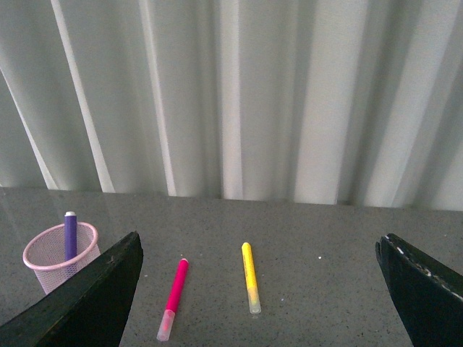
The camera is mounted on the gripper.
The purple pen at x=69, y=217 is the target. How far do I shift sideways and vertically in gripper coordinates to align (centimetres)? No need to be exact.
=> left 24; down 18
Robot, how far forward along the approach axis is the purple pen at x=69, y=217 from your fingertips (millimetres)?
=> 243
